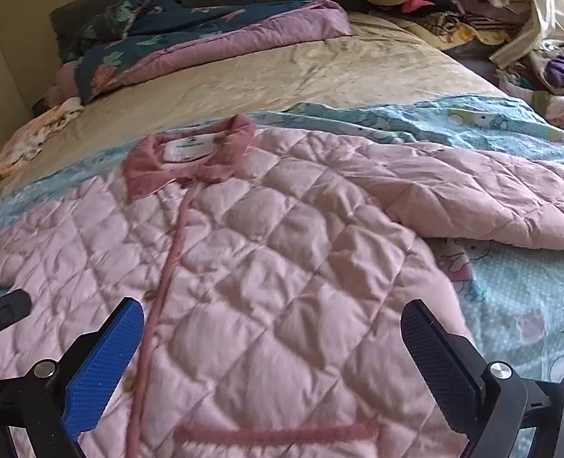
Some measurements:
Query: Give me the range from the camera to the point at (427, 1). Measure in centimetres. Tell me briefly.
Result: Estimated at 111.9 cm.
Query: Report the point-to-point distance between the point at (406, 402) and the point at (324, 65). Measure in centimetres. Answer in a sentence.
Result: It comes to 86.3 cm.
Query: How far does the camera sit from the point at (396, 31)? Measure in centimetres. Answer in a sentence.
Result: The camera is 100.6 cm from the point at (396, 31).
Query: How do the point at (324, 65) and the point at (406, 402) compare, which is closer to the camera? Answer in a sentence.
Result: The point at (406, 402) is in front.
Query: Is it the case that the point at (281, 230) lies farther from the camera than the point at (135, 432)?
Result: Yep.
